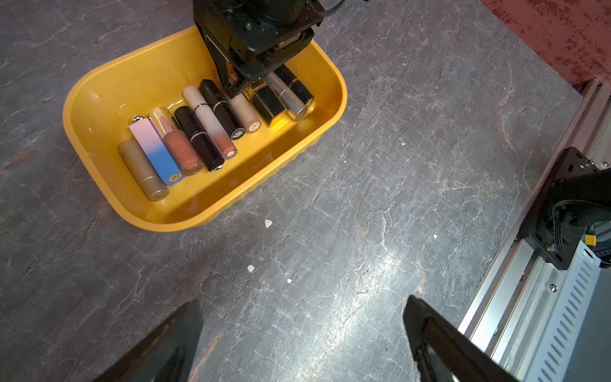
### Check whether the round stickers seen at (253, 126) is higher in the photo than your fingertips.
yes

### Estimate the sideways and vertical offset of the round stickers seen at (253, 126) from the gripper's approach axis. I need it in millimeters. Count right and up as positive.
[-59, 35]

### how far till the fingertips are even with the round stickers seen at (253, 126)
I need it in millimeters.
200

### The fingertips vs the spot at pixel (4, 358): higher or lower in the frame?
higher

